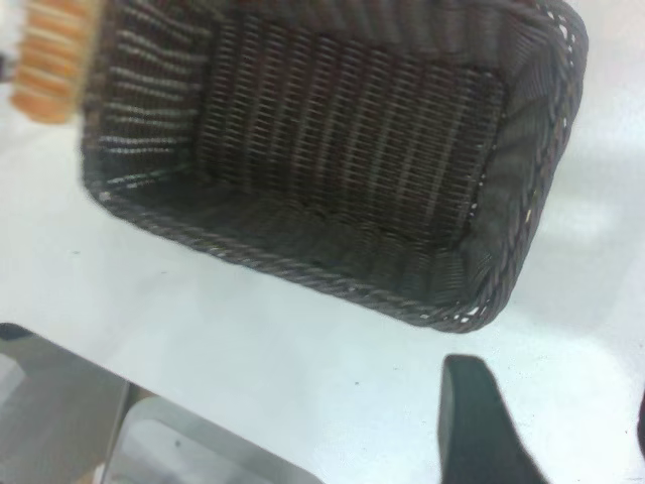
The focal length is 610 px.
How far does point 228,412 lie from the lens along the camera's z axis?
1.709ft

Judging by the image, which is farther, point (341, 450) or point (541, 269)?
point (341, 450)

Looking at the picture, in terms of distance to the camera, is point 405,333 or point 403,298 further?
point 405,333

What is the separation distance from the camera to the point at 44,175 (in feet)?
1.84

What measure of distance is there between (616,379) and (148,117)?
1.205 ft

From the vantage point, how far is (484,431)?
3.75 inches

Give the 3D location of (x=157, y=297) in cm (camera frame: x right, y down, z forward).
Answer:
(-13.8, 4.4, 53.4)

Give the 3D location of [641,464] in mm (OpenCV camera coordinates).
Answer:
(220, 147, 419)

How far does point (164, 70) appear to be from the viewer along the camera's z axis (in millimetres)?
432

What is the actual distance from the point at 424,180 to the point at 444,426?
13.07 inches

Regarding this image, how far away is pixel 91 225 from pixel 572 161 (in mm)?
398

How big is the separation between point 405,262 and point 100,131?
213 mm

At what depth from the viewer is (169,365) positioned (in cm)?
53.5

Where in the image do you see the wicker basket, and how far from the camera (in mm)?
(333,162), 455 mm

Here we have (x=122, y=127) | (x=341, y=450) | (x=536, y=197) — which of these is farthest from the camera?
(x=341, y=450)

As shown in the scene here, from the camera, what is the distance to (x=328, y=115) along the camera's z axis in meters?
0.45

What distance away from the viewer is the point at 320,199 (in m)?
0.46

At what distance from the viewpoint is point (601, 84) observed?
40.2cm
